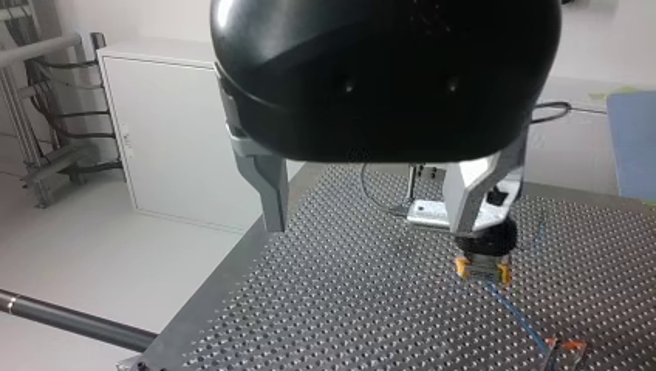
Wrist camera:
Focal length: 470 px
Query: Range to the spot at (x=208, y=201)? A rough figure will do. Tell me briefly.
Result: Close to 1943 millimeters.
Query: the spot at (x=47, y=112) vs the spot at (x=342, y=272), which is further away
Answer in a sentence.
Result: The spot at (x=47, y=112) is more distant.
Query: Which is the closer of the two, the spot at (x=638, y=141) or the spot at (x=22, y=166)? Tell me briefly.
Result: The spot at (x=638, y=141).
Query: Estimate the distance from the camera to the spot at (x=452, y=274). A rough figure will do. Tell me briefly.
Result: Around 735 millimeters.
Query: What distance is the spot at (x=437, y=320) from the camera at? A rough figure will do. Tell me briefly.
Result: Depth: 648 millimeters.
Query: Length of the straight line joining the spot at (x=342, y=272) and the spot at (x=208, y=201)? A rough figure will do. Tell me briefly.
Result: Around 1329 millimeters, point to point.
